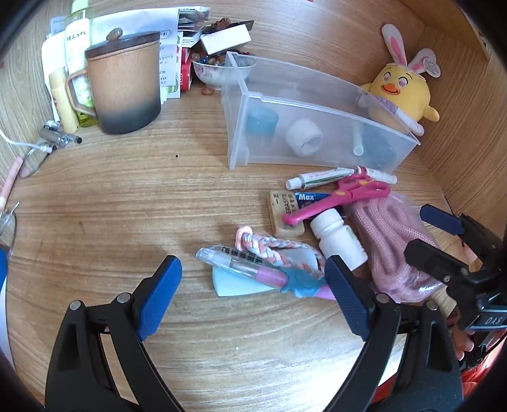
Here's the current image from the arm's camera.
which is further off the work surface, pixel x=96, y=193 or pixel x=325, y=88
pixel x=325, y=88

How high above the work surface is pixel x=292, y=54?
0.076 m

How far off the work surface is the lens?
0.130 m

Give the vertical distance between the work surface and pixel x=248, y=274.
0.021 m

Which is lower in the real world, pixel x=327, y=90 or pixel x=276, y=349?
pixel x=276, y=349

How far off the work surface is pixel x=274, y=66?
0.066 m

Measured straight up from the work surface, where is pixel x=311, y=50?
0.098 m

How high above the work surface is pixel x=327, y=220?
0.025 m

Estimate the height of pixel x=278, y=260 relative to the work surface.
0.021 m

